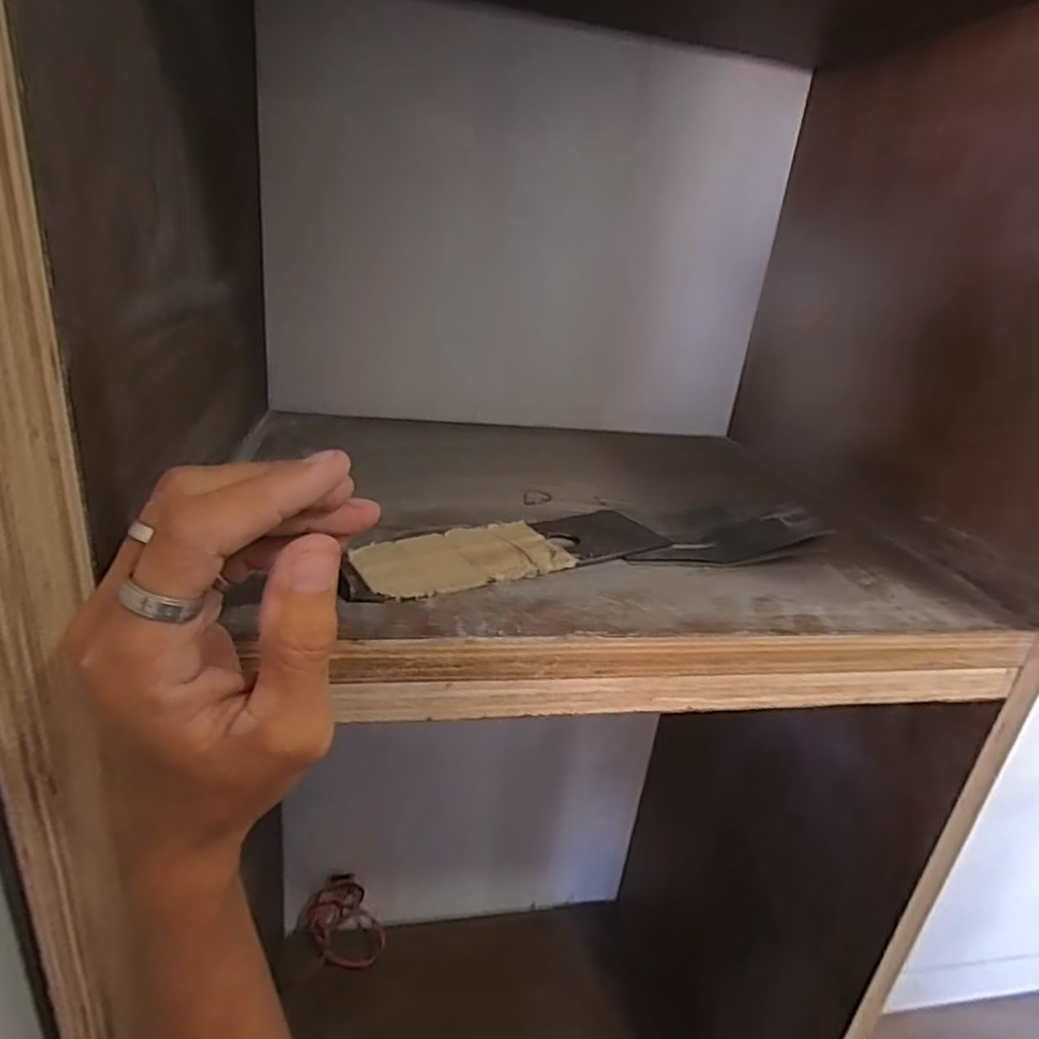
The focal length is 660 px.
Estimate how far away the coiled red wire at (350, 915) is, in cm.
70.7
